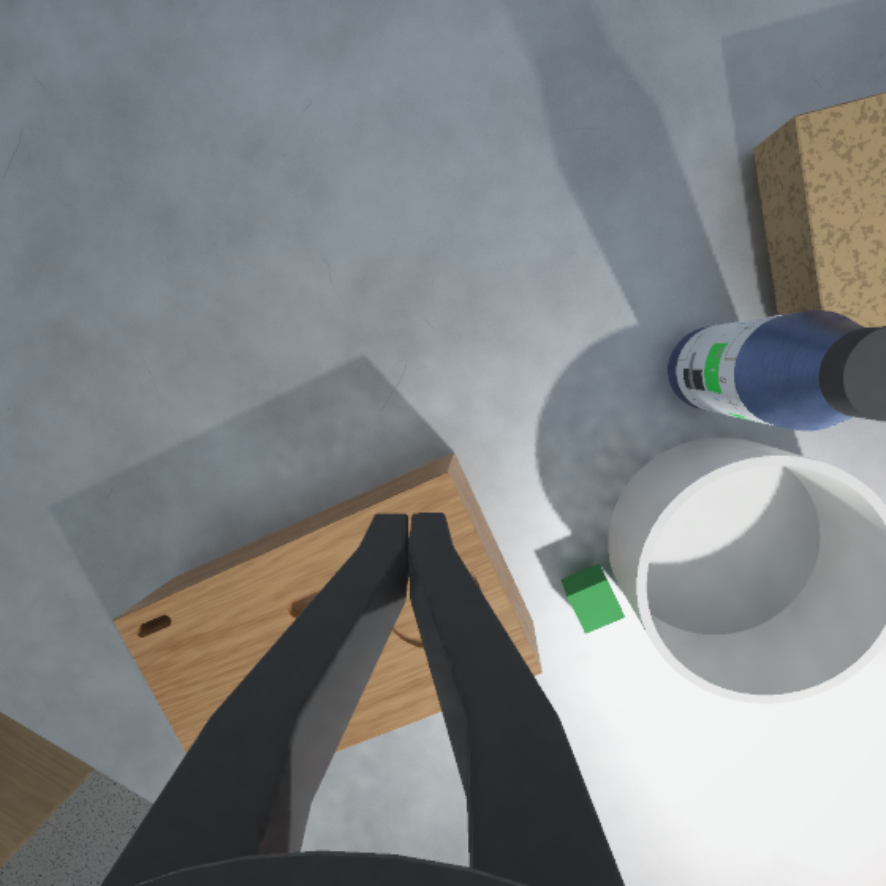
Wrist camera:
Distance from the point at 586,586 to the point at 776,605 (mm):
117
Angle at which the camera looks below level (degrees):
81
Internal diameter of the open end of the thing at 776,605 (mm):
115
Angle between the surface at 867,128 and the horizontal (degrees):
0
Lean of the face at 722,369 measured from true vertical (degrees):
0
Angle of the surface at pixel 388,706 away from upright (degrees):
90
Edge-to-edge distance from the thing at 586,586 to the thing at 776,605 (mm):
5
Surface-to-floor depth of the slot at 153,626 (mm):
14
